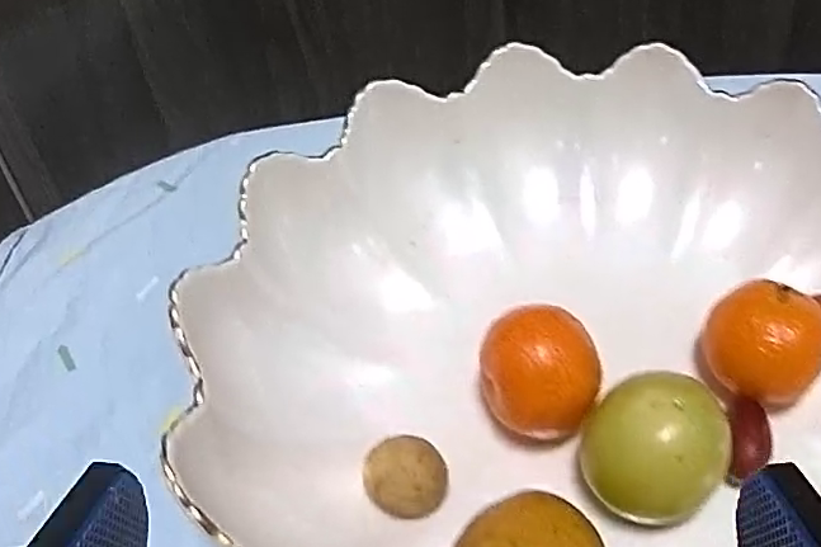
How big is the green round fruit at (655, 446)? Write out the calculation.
True size ≈ 4.8 cm
Edges: (602, 507), (706, 389)
Size in pixels = √((706 − 602)² + (507 − 389)²) = 157 px
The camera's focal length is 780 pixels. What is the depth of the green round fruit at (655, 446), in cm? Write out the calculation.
Distance from the camera = focal length × true size ÷ size in pixels = 780 × 4.8 ÷ 157 = 23.8 cm
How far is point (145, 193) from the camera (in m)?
0.38
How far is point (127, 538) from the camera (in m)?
0.10
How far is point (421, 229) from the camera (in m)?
0.31
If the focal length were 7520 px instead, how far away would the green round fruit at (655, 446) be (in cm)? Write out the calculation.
Distance from the camera = focal length × true size ÷ size in pixels = 7520 × 4.8 ÷ 157 = 229.9 cm
